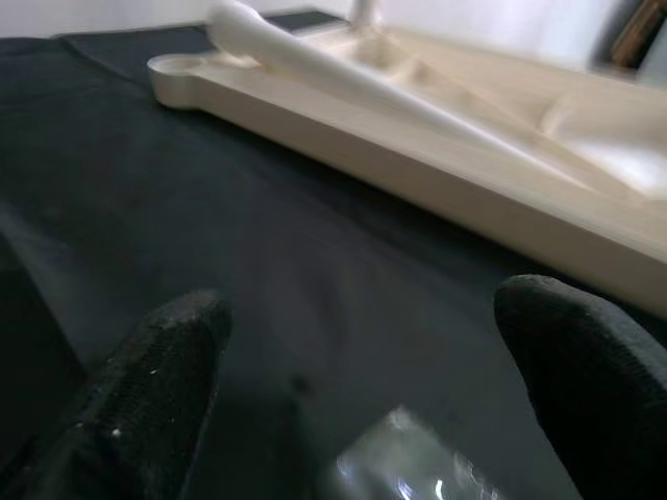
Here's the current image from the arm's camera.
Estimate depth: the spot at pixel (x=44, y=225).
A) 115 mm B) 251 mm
B
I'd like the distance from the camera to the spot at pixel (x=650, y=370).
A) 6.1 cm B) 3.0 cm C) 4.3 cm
A
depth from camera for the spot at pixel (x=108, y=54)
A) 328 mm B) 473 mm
B
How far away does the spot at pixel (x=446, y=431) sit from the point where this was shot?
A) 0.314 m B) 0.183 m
B
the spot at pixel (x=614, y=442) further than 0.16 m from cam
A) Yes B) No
B
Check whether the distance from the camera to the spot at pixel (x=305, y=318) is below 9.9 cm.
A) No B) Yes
A
